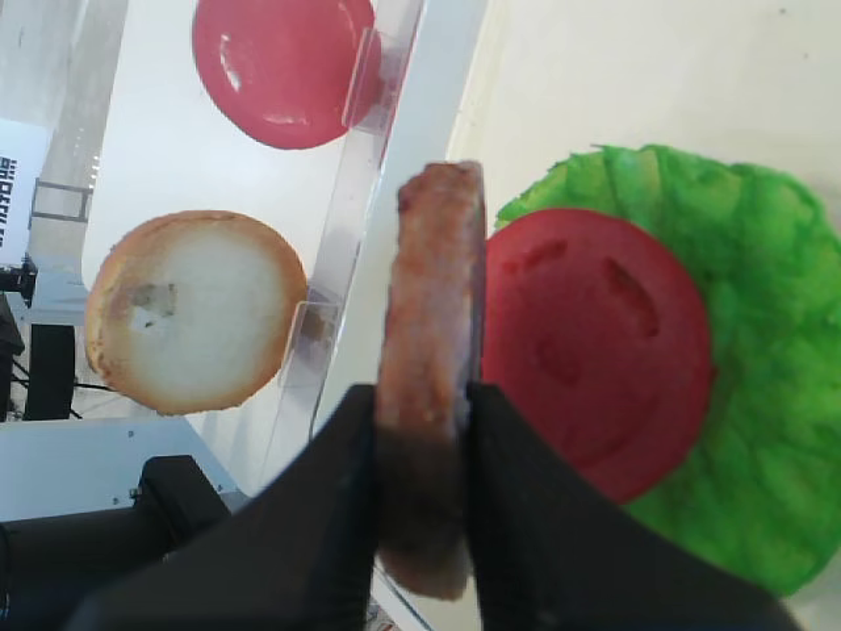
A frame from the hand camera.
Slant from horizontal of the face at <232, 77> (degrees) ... 75°
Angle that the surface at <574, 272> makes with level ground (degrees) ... 3°
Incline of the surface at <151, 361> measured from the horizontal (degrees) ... 89°
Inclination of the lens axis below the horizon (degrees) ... 41°
